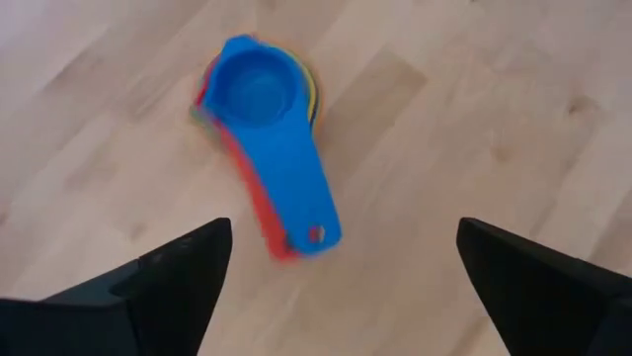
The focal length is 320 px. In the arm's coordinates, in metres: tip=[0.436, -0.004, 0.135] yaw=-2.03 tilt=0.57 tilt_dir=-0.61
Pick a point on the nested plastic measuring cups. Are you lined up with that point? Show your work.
Nested plastic measuring cups: at (267, 148)
Where the gripper would land: (324, 242)
Error right in the picture ≈ -0.033 m
Error up in the picture ≈ 0.052 m
Picture right, in the arm's axes = (cos(yaw), sin(yaw)) = (cos(-2.03), sin(-2.03)) = (-0.443, -0.896)
Picture up, in the arm's axes = (-sin(yaw), cos(yaw)) = (0.896, -0.443)
Move = error right · picture right + error up · picture up = -0.033 · (-0.443, -0.896) + 0.052 · (0.896, -0.443) = (0.061, 0.007) m
New position = tip + move = (0.436, -0.004) + (0.061, 0.007) = (0.497, 0.003) m
Length of the move = √(0.061² + 0.007²) = 0.061 m
Lined up (within 0.02 m)? 0.061 ≥ 0.02, so no
